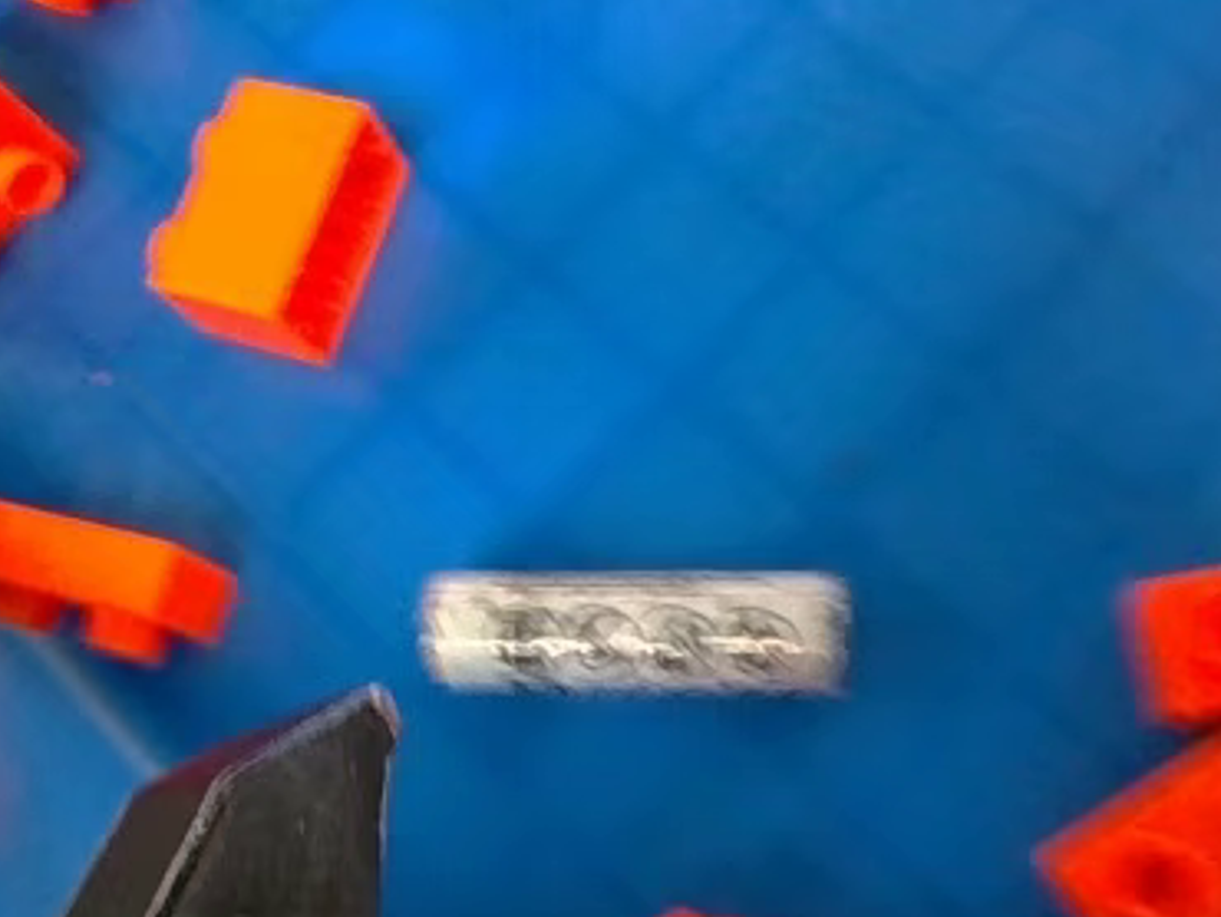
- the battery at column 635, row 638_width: 1.4 centimeters
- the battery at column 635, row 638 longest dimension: 4.8 centimeters
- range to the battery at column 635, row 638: 14.3 centimeters
